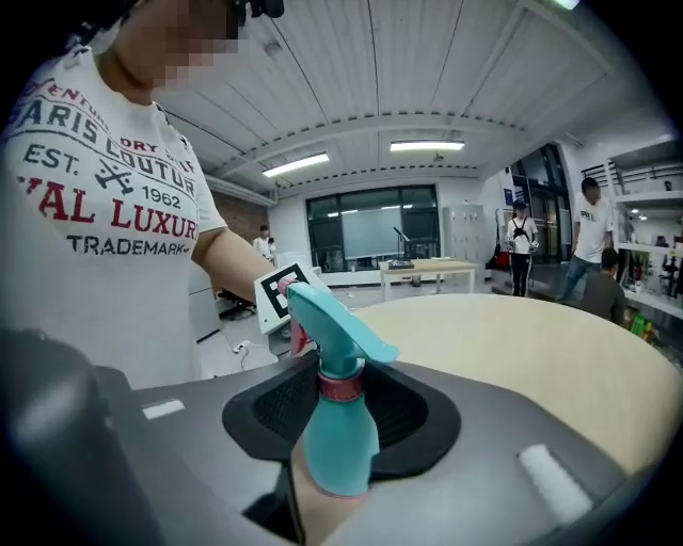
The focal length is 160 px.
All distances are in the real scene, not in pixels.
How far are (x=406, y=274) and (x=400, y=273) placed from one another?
0.053 meters

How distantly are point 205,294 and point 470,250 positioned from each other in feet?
17.291

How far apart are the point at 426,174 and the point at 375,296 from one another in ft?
10.557

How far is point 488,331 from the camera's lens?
340 mm

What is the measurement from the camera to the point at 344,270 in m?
4.550

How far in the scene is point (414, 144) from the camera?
1883 millimetres

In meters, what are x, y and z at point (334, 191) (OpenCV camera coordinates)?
(-0.196, -2.323, 4.056)

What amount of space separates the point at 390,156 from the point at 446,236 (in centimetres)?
221.7

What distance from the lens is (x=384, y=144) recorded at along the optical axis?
2410 millimetres

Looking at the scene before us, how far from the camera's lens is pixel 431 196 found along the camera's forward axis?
145.77 inches

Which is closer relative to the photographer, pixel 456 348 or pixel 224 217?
pixel 456 348

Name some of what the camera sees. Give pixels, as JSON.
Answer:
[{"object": "pink collar", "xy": [342, 388]}, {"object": "bottle", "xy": [338, 442]}]

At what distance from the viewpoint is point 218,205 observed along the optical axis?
105.02 inches

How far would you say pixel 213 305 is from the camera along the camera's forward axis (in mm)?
2251

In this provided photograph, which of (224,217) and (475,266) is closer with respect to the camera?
(475,266)

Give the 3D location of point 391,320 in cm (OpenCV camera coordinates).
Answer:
(16.1, 14.2, 50.6)

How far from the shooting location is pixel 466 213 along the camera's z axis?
117.06 inches

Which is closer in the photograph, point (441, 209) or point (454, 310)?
point (454, 310)
